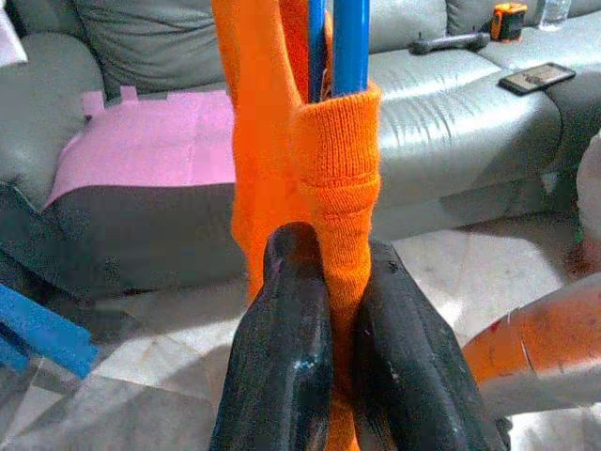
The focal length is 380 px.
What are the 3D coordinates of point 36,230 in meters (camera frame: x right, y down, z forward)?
(-0.543, 0.011, 0.772)

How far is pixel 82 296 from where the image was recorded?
3.215 ft

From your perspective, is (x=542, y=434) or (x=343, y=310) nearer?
(x=343, y=310)

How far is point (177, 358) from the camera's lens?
925 mm

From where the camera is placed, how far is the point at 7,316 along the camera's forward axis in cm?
64.2

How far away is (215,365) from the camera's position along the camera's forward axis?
0.908 m

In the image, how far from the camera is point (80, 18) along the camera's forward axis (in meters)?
1.037

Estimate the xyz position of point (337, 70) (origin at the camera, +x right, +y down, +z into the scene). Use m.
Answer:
(0.006, -0.026, 0.064)

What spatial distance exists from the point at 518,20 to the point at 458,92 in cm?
59.8

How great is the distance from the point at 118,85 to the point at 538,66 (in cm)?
120.7

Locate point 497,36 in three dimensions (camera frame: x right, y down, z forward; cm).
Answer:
(72.2, -69.5, 137.6)

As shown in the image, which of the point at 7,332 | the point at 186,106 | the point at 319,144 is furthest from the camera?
the point at 186,106

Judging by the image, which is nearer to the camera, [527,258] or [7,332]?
[7,332]

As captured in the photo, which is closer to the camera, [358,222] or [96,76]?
[358,222]

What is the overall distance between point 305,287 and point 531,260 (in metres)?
1.197

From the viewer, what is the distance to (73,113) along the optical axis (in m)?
0.885

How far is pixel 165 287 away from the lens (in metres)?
1.001

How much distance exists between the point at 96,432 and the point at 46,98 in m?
0.746

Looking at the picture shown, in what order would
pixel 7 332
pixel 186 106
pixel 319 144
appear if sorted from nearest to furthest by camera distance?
pixel 319 144 < pixel 7 332 < pixel 186 106

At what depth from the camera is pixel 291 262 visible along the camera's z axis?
69 mm

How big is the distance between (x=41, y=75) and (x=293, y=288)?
41.48 inches

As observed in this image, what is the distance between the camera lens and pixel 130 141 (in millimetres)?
812

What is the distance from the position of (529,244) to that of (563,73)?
487mm
